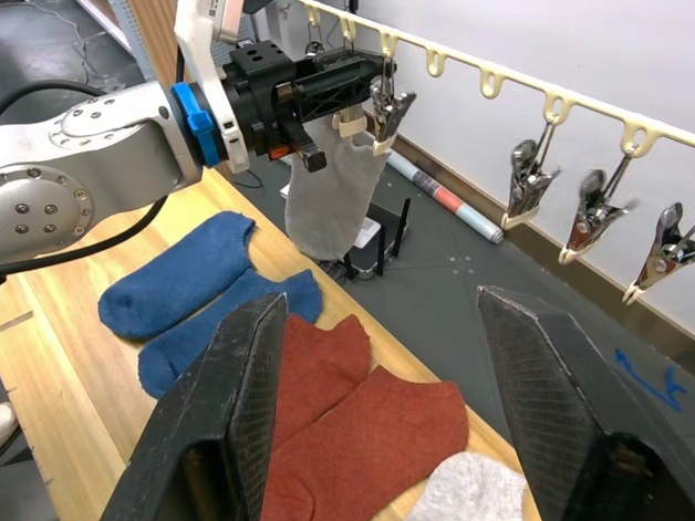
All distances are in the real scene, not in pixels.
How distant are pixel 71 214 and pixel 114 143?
0.044 m

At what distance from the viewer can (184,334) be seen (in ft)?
1.317

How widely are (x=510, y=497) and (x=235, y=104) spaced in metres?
0.328

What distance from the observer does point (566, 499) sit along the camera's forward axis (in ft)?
0.221

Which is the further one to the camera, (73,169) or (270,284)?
(270,284)

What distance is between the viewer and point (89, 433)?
35.5 centimetres

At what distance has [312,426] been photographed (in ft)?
1.153

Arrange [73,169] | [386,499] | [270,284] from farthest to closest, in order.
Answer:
[270,284]
[386,499]
[73,169]

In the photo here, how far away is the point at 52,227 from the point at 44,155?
0.130ft

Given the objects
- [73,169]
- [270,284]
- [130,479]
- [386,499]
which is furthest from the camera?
[270,284]

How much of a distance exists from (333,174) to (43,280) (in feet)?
1.082

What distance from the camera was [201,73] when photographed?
228mm

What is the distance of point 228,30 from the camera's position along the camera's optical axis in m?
0.226

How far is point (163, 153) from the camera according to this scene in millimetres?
239

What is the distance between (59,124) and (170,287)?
0.769 ft

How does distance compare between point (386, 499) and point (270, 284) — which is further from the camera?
point (270, 284)

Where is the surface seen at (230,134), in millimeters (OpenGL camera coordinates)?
(-65, 71, -240)

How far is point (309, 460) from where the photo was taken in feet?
1.095

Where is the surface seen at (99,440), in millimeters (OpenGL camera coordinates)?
(-204, -148, -351)

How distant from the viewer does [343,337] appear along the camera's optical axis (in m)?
0.398

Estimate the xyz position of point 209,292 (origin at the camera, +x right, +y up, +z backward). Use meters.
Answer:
(-0.139, -0.032, -0.435)

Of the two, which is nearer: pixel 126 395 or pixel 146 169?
pixel 146 169

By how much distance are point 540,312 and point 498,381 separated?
25 mm
